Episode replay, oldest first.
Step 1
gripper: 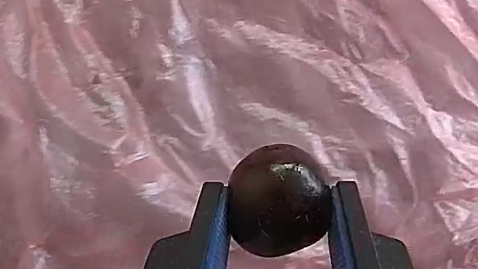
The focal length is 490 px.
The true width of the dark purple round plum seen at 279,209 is 2.4 cm.
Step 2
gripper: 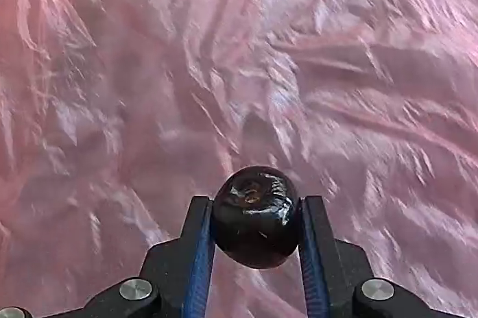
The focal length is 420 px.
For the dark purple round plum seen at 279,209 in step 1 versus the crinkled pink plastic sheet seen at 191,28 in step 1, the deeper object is the crinkled pink plastic sheet.
